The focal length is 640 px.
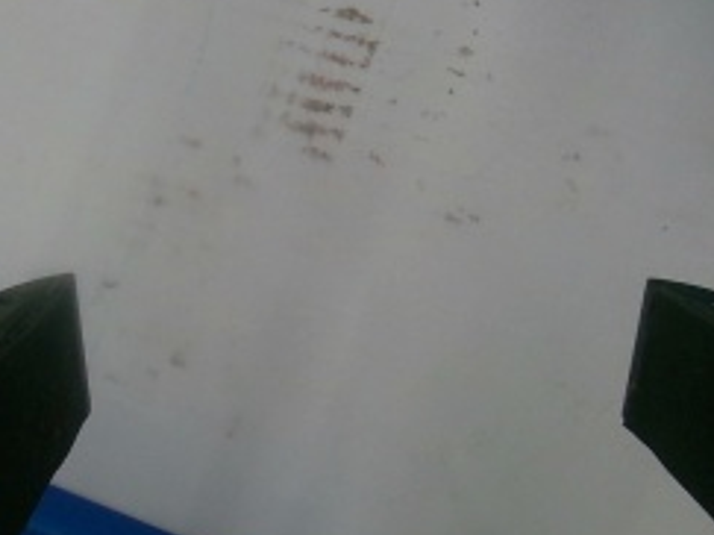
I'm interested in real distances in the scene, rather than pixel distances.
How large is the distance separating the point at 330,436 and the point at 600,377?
12.7 cm

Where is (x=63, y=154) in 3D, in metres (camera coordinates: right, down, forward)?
(-0.143, -0.055, 0.298)

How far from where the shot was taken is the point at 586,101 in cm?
30.1

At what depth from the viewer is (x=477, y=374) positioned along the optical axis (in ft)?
0.99

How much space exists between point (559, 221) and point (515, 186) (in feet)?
0.08

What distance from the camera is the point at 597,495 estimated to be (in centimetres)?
30.4

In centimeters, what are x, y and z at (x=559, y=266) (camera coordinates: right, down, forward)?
(9.1, -0.1, 30.2)

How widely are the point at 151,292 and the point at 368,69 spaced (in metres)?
0.15

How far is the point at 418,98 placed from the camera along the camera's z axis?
0.30m

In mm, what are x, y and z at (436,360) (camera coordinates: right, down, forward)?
(36, 43, 302)

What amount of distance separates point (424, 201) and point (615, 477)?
6.04 inches

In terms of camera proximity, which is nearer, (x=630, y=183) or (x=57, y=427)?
(x=57, y=427)

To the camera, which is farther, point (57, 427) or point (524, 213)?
point (524, 213)

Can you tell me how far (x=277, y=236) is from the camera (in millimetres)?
300

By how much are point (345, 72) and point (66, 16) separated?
0.14 meters

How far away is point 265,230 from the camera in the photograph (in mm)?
299

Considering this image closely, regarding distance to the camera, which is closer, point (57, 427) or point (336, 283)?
point (57, 427)

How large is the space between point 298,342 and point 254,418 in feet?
0.14

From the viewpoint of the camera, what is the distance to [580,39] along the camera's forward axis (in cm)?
30.0

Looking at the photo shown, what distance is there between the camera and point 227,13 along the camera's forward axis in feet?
0.98

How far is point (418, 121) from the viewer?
0.30 m
